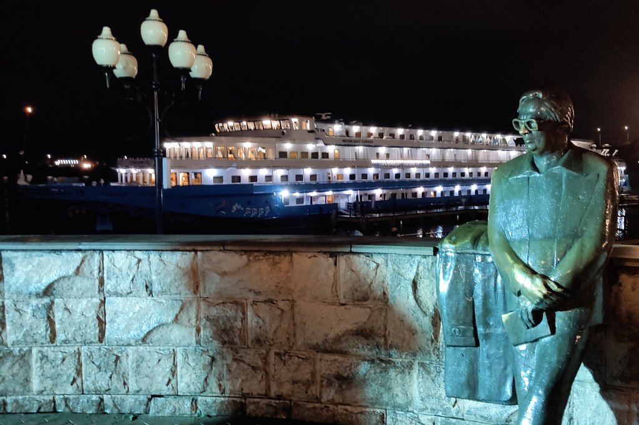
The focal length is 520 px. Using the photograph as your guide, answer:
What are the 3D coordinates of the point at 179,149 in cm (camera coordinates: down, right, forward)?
(-366, -813, 3022)

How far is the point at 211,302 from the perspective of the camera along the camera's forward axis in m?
3.15

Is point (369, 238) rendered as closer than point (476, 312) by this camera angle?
No

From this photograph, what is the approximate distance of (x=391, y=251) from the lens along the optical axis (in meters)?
2.84

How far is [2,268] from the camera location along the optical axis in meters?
3.19

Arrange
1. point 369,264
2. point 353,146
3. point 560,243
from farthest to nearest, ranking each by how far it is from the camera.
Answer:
point 353,146 → point 369,264 → point 560,243

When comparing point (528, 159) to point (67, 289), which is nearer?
point (528, 159)

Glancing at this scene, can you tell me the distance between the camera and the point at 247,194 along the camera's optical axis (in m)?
23.8

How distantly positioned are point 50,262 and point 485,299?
2528mm

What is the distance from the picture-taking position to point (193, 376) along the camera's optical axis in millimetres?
3189

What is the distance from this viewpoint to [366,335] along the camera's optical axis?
9.71 ft

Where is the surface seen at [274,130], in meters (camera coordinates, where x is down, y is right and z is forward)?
(-5.16, -2.83, 32.59)

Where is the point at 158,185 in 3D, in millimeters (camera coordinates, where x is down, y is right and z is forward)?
(-412, -2478, 8000)

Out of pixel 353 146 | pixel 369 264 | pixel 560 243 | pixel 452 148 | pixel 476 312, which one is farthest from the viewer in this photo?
pixel 452 148

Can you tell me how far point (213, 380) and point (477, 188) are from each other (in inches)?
1703

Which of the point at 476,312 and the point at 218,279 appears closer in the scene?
the point at 476,312

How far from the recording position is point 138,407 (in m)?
3.21

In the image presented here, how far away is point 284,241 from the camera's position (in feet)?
10.1

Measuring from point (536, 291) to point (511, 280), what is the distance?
0.12 metres

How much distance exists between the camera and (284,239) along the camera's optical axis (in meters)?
3.16

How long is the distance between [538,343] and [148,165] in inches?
1269

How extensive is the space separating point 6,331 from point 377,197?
32.1 meters

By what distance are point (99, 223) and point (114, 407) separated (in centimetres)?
2177
